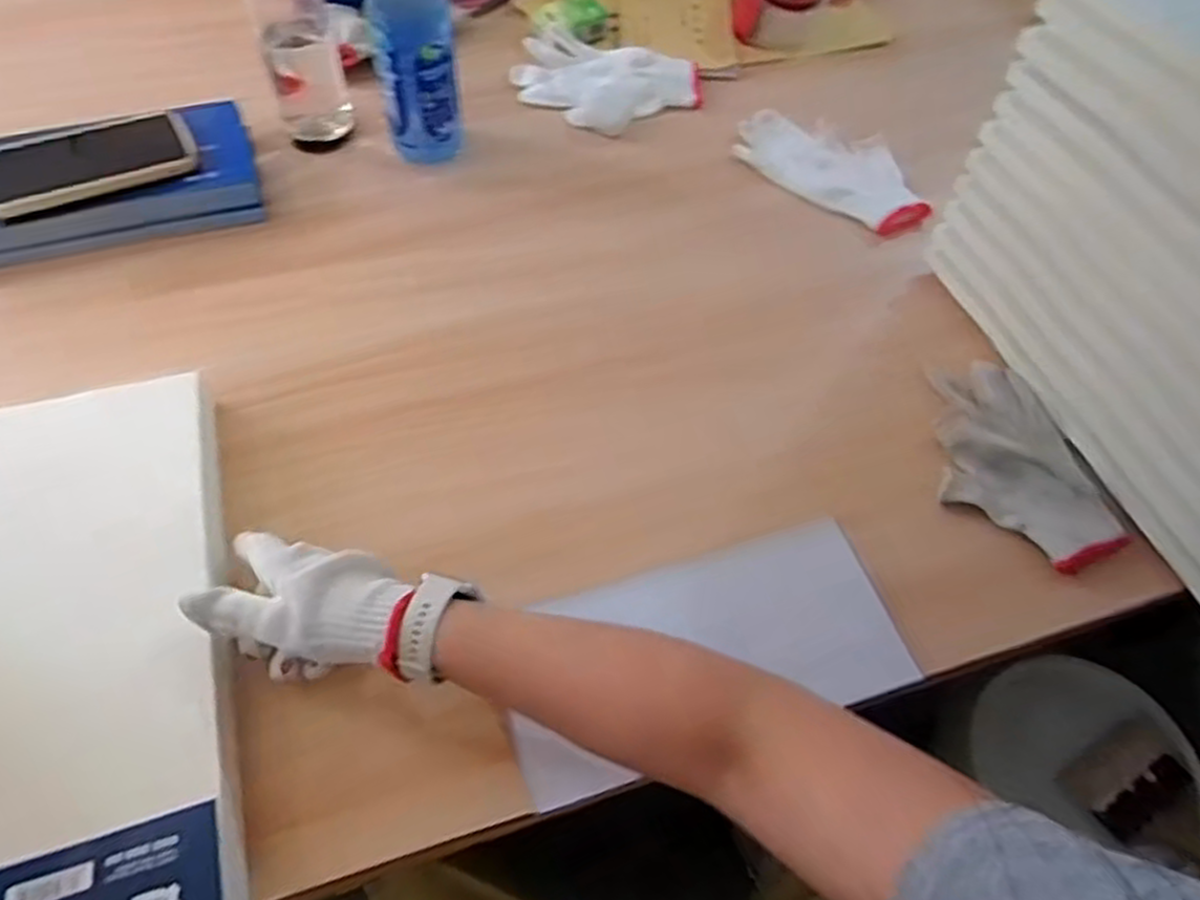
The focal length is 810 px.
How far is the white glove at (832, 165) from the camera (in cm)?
80.9
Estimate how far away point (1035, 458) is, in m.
0.610
